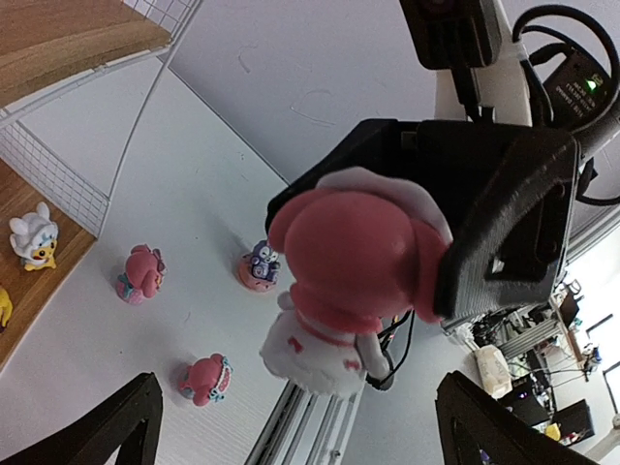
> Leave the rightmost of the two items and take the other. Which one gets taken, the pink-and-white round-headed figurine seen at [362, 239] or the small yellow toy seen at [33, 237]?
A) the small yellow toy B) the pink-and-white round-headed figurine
A
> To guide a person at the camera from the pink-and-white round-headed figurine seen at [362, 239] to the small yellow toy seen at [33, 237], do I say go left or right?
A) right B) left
B
